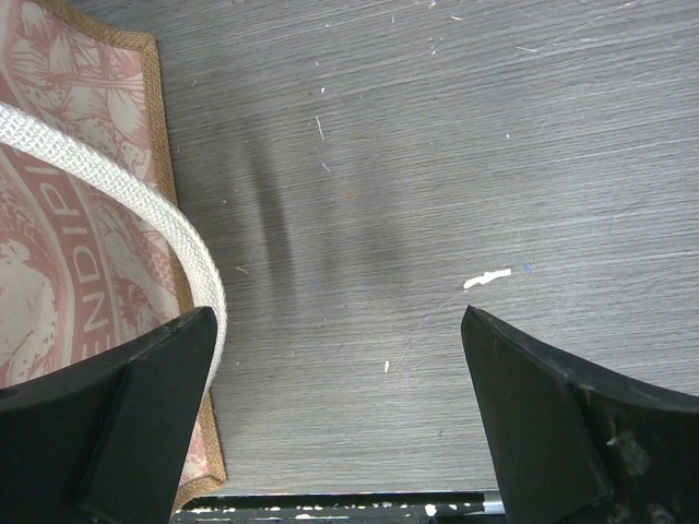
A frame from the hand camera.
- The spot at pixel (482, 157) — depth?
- Approximately 0.275 m.
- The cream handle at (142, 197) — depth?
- Approximately 0.170 m.
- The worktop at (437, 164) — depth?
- Approximately 0.280 m.
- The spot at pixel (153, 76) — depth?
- Approximately 0.301 m.
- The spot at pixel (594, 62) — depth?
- Approximately 0.257 m.
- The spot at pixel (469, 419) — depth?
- Approximately 0.297 m.
